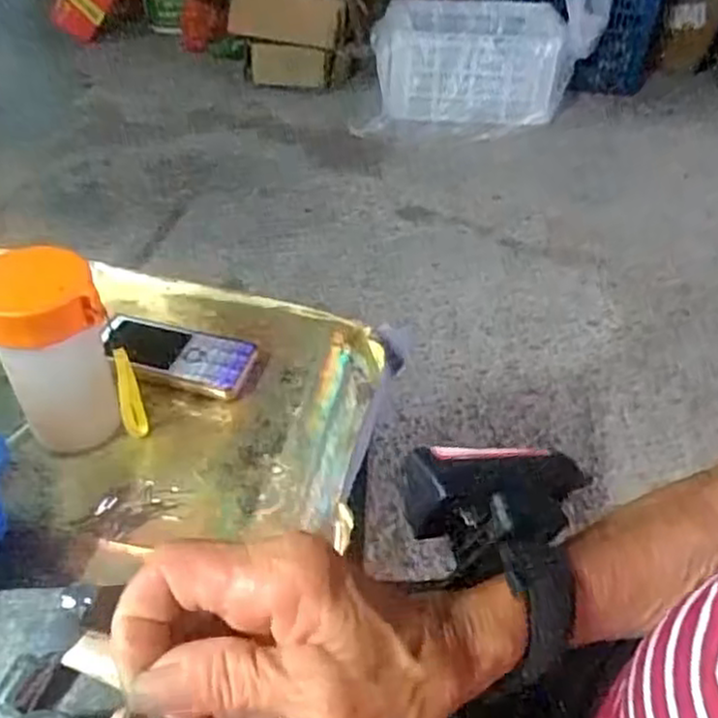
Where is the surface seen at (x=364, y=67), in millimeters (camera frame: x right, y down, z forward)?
(17, -919, 2289)

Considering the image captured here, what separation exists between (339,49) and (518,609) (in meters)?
2.314

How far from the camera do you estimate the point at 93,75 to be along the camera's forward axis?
2204mm

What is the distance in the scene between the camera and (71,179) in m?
1.752

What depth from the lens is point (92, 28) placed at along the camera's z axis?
250.5 cm

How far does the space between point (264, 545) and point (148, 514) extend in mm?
278

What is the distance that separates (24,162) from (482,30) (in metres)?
1.431

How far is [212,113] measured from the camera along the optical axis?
2307mm

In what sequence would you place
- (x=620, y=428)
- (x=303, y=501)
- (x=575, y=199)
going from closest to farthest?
1. (x=303, y=501)
2. (x=620, y=428)
3. (x=575, y=199)

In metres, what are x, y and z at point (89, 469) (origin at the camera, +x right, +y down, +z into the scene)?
(-0.183, 0.075, 0.494)

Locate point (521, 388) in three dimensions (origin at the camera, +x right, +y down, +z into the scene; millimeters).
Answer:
(307, 56, 1378)

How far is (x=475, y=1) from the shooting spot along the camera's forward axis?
7.888ft

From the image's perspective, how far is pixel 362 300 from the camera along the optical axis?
1554 millimetres

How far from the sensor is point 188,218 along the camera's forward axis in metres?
1.743

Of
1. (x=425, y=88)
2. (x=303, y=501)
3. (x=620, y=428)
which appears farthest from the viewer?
(x=425, y=88)

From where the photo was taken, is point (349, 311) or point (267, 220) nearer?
point (349, 311)

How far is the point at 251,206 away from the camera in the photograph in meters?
1.848

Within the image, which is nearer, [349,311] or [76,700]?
[76,700]

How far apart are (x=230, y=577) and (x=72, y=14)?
2720 mm

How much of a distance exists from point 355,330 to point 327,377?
0.226ft

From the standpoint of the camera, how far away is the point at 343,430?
21.74 inches

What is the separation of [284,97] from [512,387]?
4.583 ft

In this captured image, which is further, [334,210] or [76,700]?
[334,210]
